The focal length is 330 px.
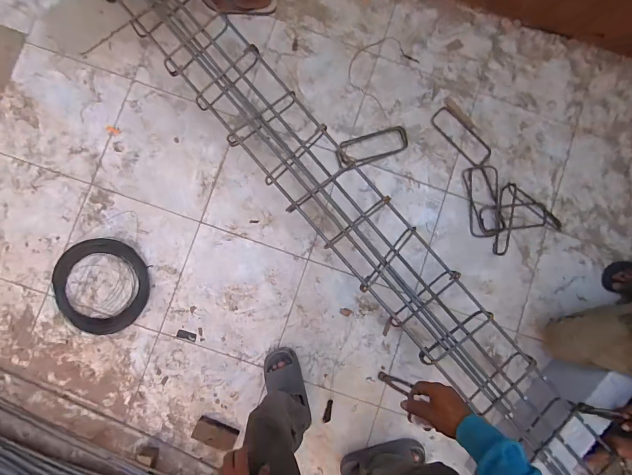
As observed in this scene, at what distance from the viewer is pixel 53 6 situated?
0.996 m

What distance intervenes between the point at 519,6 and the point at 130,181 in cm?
158.9

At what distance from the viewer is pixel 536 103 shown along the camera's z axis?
130.5cm

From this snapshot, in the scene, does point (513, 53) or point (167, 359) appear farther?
point (513, 53)

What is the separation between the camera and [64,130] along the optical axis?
44.83 inches

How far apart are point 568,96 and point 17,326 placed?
7.117ft

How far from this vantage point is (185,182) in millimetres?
1151

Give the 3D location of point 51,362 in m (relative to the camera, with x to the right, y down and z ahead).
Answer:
(-0.887, 0.420, 1.077)

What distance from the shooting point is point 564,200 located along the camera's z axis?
1293 millimetres

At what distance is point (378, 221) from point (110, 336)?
3.296ft

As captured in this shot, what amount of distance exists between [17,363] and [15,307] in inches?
7.24

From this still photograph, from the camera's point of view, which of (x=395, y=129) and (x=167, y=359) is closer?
(x=167, y=359)

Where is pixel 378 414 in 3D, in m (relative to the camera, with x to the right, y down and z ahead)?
(0.213, 0.610, 1.149)

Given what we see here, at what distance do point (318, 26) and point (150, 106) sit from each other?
2.240ft

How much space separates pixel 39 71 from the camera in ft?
3.732

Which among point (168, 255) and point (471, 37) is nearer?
point (168, 255)

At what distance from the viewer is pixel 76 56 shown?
1.141 metres

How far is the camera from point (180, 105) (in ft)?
3.861

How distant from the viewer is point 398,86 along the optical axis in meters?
1.248

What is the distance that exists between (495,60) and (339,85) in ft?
2.043

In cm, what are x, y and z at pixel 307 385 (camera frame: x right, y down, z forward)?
(-3.2, 51.3, 114.3)
